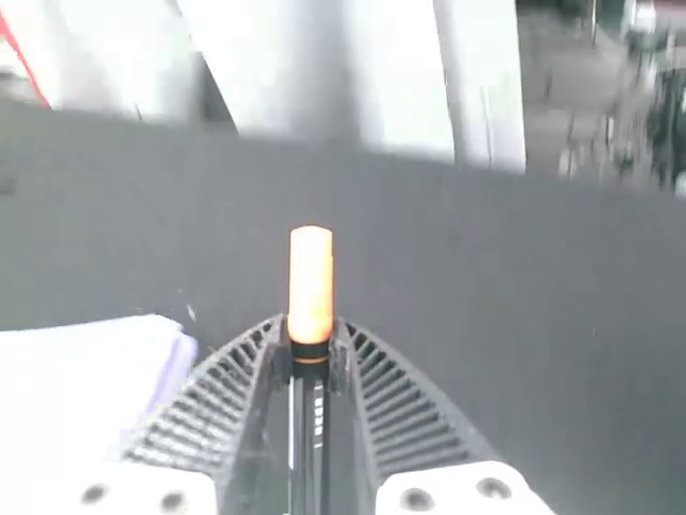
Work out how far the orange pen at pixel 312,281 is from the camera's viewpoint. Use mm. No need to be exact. 129
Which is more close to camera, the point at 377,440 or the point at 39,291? point at 377,440
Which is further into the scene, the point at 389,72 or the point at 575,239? point at 389,72
